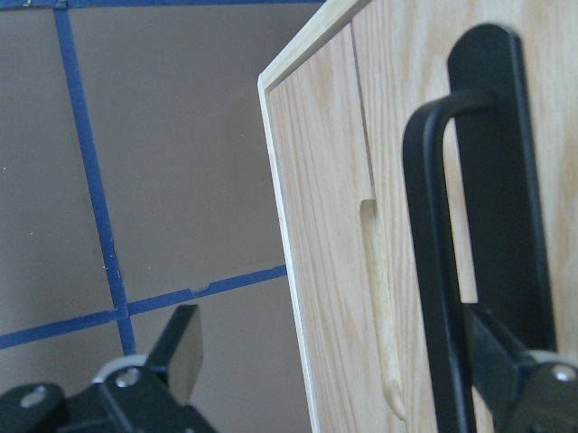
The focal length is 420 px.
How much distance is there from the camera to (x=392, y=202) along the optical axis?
202mm

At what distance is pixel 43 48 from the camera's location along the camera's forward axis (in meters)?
0.29

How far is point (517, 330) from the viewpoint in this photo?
14.4cm

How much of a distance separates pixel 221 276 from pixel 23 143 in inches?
6.72

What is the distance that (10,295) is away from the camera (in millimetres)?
295

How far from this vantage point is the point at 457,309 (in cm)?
13.2

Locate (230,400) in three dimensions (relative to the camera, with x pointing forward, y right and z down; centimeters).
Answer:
(35.1, -5.5, 15.4)

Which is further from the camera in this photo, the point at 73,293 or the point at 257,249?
the point at 257,249

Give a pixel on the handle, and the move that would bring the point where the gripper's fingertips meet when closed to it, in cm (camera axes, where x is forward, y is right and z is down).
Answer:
(433, 271), offset (-2.6, 3.2, -2.1)

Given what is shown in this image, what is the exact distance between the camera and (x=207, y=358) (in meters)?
0.34

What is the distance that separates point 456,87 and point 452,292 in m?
0.07

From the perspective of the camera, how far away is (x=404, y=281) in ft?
0.67

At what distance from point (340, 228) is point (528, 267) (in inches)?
5.26

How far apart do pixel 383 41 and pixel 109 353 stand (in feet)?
0.94

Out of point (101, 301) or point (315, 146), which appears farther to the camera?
point (101, 301)

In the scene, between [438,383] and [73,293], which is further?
[73,293]

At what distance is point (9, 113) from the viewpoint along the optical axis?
0.951 ft

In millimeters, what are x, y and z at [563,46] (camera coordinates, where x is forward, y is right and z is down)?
(117, 74, -47)
